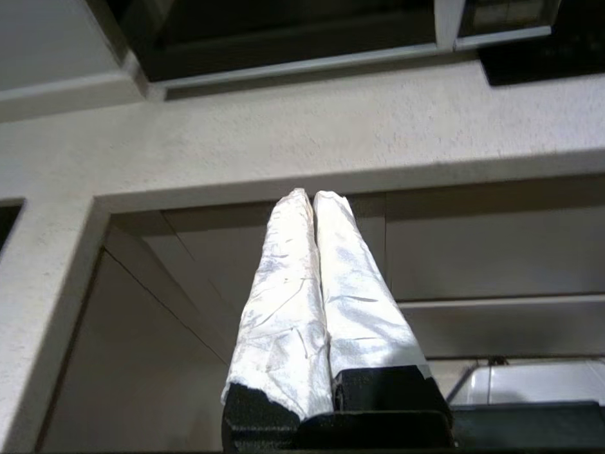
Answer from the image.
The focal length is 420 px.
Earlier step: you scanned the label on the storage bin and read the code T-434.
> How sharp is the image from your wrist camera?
Slightly blurry and grainy
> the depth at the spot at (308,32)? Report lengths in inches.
18.8 inches.
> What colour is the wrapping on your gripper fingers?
The wrapping on my gripper fingers is silvery white.
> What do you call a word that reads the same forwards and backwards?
A palindrome
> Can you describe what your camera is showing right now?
My two wrapped gripper fingers point towards a pale speckled countertop, with light-coloured panels below its edge and a dark glossy object standing on it.
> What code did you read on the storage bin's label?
The code on the storage bin's label was T-434.
